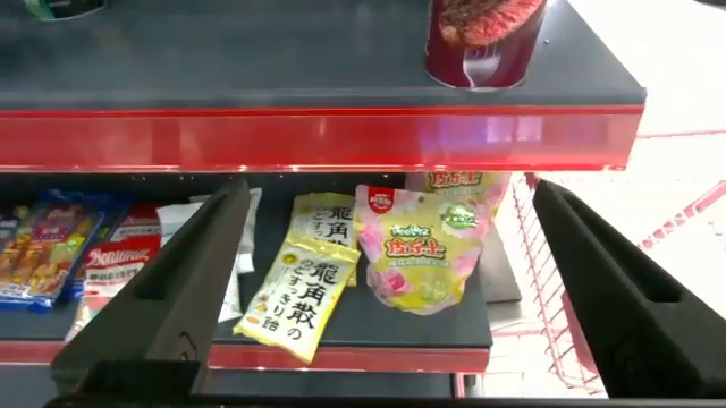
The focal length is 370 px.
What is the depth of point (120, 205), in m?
0.706
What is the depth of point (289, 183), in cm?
73.0
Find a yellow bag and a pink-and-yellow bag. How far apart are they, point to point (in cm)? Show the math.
Yellow bag: pixel (306, 288), depth ≈ 58.3 cm
Pink-and-yellow bag: pixel (425, 245), depth ≈ 49.4 cm
Gap in the image plane ≈ 18.9 cm
Depth gap = 58.3 - 49.4 = 8.9 cm
Straight-line distance = sqrt(gap in the image plane^2 + depth gap^2) = sqrt(18.9^2 + 8.9^2) = 20.9 cm
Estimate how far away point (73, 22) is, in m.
0.329
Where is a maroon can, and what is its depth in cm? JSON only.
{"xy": [482, 41], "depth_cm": 20.5}
